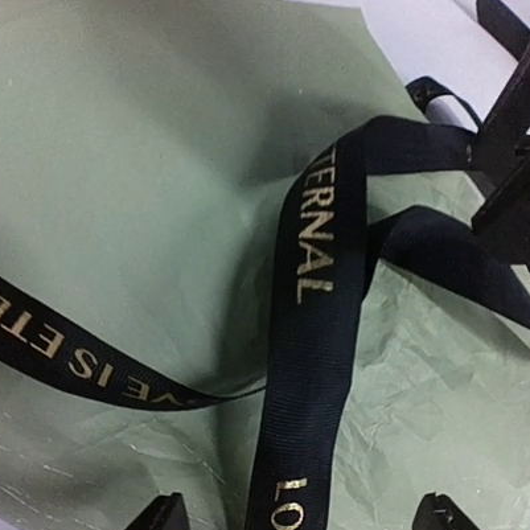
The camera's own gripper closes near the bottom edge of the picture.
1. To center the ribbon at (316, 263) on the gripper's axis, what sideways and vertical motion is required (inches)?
It's 0.1 in right and 1.6 in up in the gripper's frame.
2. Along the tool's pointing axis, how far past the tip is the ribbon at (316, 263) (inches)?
The ribbon at (316, 263) is 1.9 in ahead.
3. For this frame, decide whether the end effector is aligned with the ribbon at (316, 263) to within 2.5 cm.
Nope
